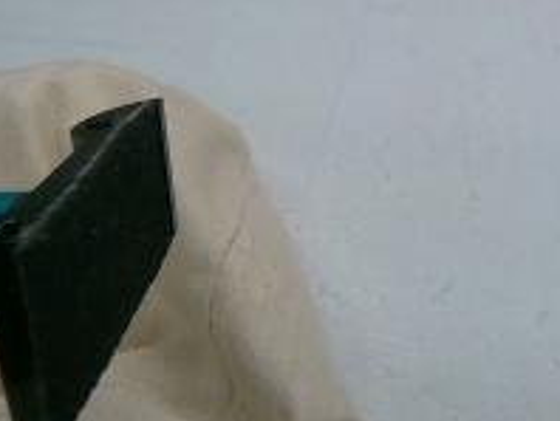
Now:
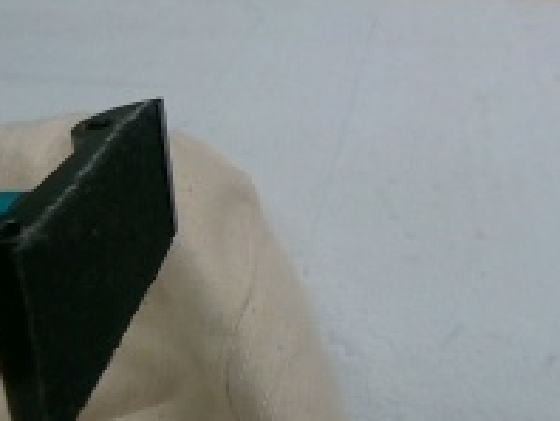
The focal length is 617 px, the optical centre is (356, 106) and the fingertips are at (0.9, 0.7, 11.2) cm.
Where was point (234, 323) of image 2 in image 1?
[219, 261]
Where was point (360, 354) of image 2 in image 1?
[350, 307]
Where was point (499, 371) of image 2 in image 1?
[490, 325]
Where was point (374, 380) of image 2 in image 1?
[363, 331]
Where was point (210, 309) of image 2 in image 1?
[195, 246]
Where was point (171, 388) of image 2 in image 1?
[155, 332]
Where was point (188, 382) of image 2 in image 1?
[173, 327]
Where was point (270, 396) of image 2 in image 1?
[253, 332]
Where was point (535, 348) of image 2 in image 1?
[527, 304]
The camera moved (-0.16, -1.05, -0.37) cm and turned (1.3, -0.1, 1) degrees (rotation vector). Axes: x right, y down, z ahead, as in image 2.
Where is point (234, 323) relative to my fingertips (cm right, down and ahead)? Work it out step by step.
Match in image 1: (219, 261)
Lens distortion: small
Without the rotation = (219, 261) rotated by (-1.3, 0.1, -1) degrees = (222, 278)
Shift in y = 278 − 323 = -45 px
Pixels from centre = 278 − 106 = 172 px
Depth = (focal length × move down − pixels from centre × move ahead) ÷ shift = (617 × (-1.05) − 172 × (-0.37)) ÷ (-45) = (-647.85 − (-63.64)) ÷ (-45) = -584.21 ÷ (-45) = 13.0 cm
Right of the camera = (x − centre x) × depth ÷ focal length = (234 − 356) × 13.0 ÷ 617 = -2.6 cm
Down from the camera = (y − centre y) × depth ÷ focal length = (323 − 106) × 13.0 ÷ 617 = 4.6 cm
Offset = (right, down, depth) − fingertips = (-2.6, 4.6, 13.0) − (0.9, 0.7, 11.2) = (-3.5, 3.9, 1.8) cm
If I closed now, would that point be between the fingertips? no
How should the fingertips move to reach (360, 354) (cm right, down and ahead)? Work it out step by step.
Match in image 1: (350, 307)
Lens distortion: small
Without the rotation = (350, 307) rotated by (-1.3, 0.1, -1) degrees = (355, 323)
Shift in y = 323 − 354 = -31 px
Pixels from centre = 323 − 106 = 217 px
Depth = (focal length × move down − pixels from centre × move ahead) ÷ shift = (617 × (-1.05) − 217 × (-0.37)) ÷ (-31) = (-647.85 − (-80.29)) ÷ (-31) = -567.56 ÷ (-31) = 18.3 cm
Right of the camera = (x − centre x) × depth ÷ focal length = (360 − 356) × 18.3 ÷ 617 = 0.1 cm
Down from the camera = (y − centre y) × depth ÷ focal length = (354 − 106) × 18.3 ÷ 617 = 7.4 cm
Offset = (right, down, depth) − fingertips = (0.1, 7.4, 18.3) − (0.9, 0.7, 11.2) = (-0.8, 6.7, 7.1) cm
If I closed now, would that point be between the fingertips? no
